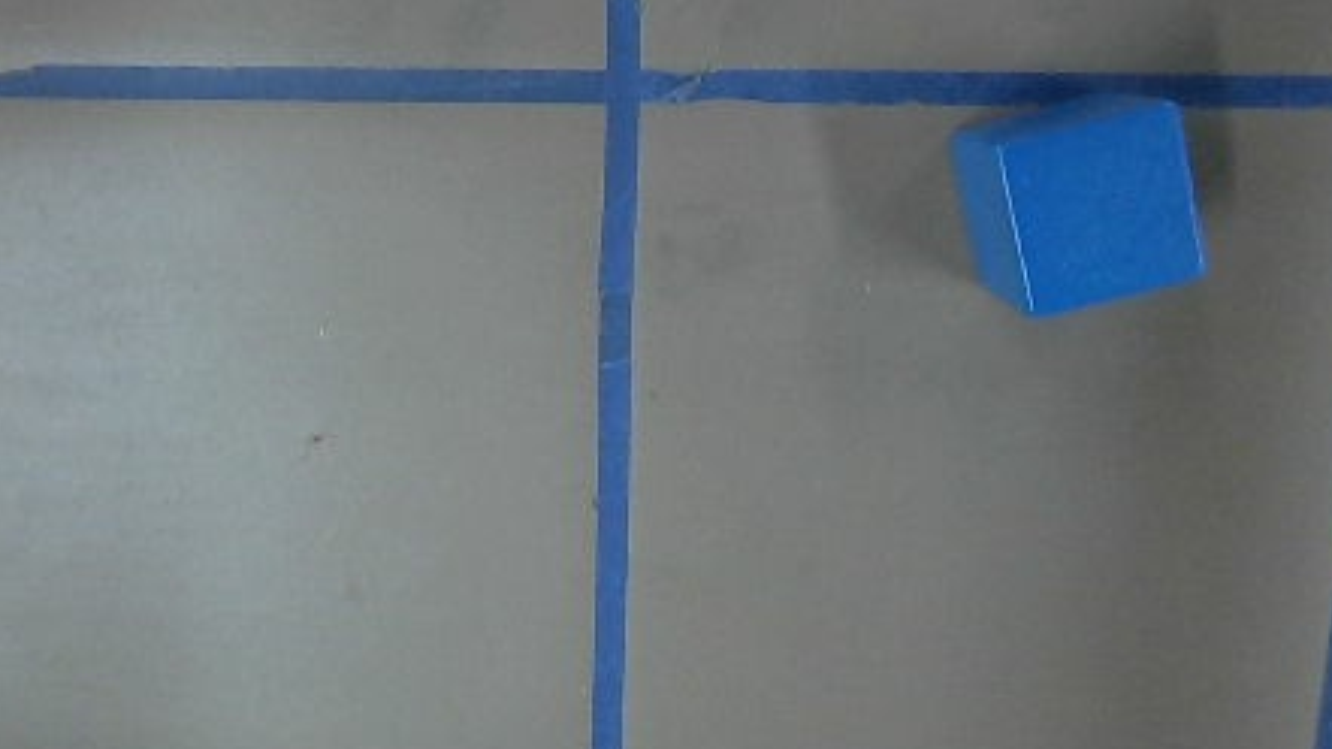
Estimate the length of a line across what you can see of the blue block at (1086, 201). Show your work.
Actual span ≈ 6.1 cm
Edge pixels: (971, 229), (1191, 176)
Apparent span = √((1191 - 971)² + (229 - 176)²) = 226 px
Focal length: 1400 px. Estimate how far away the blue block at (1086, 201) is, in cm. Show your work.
Distance from the camera = focal length · actual span / apparent span = 1400 · 6.1 / 226 = 37.8 cm
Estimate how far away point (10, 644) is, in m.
0.458
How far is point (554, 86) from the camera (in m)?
0.420
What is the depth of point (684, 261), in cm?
43.1
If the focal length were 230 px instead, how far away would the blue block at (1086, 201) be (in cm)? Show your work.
Distance from the camera = focal length · actual span / apparent span = 230 · 6.1 / 226 = 6.2 cm
